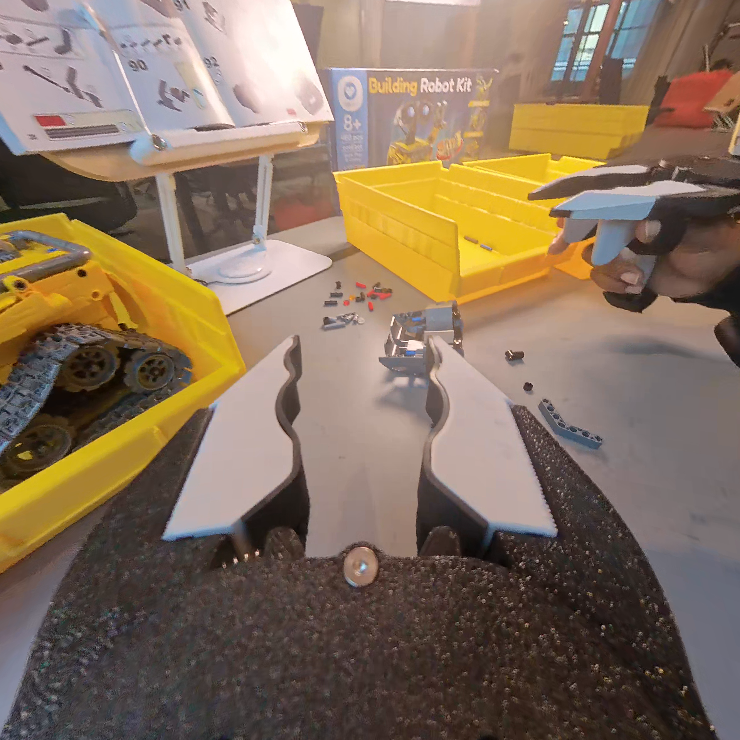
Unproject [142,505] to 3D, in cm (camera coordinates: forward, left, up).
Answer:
(6.5, 4.8, -2.8)

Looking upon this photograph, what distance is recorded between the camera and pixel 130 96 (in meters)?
0.250

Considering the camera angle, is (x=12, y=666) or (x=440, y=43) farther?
(x=440, y=43)

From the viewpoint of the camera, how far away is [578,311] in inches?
14.67

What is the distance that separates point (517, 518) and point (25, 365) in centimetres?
27.3

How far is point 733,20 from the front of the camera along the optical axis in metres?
3.661

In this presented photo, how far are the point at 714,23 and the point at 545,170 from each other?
613.6cm

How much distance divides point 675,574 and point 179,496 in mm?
246

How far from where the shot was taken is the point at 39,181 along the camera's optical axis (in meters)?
1.538

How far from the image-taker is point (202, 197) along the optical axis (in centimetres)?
226.9

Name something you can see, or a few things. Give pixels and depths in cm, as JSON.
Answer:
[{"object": "tracked yellow vehicle", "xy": [80, 360], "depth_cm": 20.5}, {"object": "kit box", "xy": [408, 116], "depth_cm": 56.9}, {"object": "bent grey beam", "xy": [568, 428], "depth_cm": 23.5}, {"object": "yellow tray", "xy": [404, 236], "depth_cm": 38.2}, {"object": "white stand", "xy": [244, 265], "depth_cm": 43.8}, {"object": "yellow bin", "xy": [192, 320], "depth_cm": 22.6}]

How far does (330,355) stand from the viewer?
311 mm

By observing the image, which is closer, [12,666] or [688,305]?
[12,666]

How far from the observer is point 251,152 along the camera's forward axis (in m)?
0.345

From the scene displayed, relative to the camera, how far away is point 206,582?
5.0 centimetres

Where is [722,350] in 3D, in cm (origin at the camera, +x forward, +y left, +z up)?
(31.7, -36.0, 2.0)

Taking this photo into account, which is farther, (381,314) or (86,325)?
(381,314)

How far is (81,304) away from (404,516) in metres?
0.255
